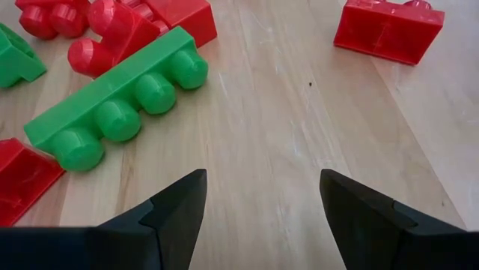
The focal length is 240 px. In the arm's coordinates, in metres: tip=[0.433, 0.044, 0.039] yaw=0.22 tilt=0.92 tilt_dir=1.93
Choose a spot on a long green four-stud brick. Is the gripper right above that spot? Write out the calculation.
Long green four-stud brick: pixel (116, 109)
Where the gripper would land: (271, 205)
Error right in the image: about -0.098 m
Error up in the image: about 0.060 m
Image right, in the arm's axes = (cos(yaw), sin(yaw)) = (cos(0.22), sin(0.22)) = (0.976, 0.218)
Image up, in the arm's axes = (-sin(yaw), cos(yaw)) = (-0.218, 0.976)
Move = error right * image right + error up * image up = -0.098 * (0.976, 0.218) + 0.060 * (-0.218, 0.976) = (-0.109, 0.037) m
New position = tip + move = (0.433, 0.044) + (-0.109, 0.037) = (0.324, 0.081) m
Distance to move = sqrt((-0.109)^2 + 0.037^2) = 0.115 m
Lined up (within 0.02 m)? 0.115 >= 0.02, so no
